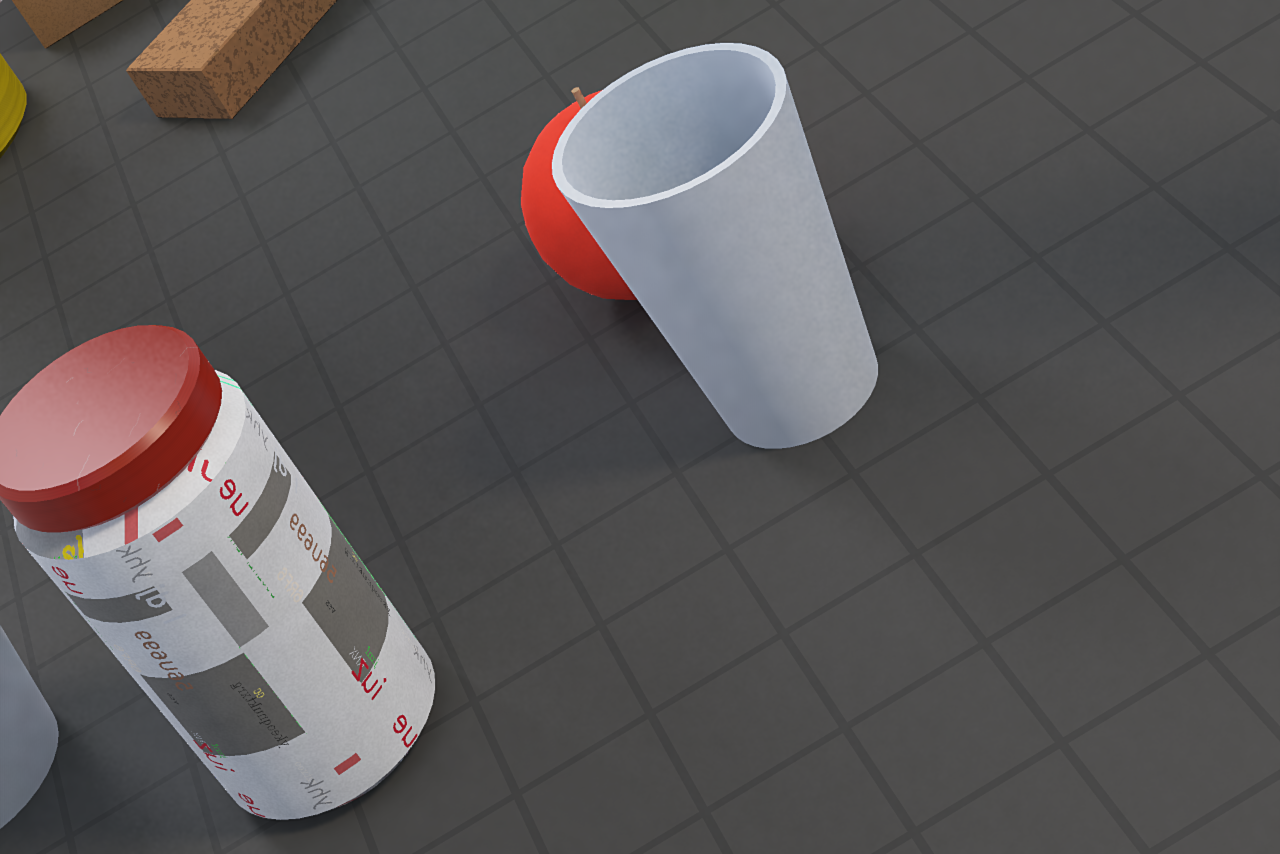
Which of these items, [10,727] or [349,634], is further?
[10,727]

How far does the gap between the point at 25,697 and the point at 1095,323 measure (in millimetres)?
332

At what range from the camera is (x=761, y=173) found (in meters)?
0.620

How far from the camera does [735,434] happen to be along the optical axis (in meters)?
0.695

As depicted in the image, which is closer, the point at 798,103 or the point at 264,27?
the point at 798,103

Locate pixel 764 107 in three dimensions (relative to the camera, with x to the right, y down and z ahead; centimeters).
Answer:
(3.4, -8.8, 65.8)

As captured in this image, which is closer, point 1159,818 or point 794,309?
point 1159,818

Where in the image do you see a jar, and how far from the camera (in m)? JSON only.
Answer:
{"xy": [212, 571], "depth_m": 0.591}

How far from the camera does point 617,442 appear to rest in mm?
717

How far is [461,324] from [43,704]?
7.30 inches

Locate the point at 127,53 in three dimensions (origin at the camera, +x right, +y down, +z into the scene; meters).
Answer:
(-0.228, -0.166, 1.060)

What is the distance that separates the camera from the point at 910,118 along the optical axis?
30.58 inches

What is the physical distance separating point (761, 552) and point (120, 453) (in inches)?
7.16

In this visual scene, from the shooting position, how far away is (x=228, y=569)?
0.593m

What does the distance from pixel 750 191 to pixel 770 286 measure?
32 millimetres

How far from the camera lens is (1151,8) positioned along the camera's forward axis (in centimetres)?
76.6

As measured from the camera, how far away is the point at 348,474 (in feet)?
2.499

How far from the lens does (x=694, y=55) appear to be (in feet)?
2.163
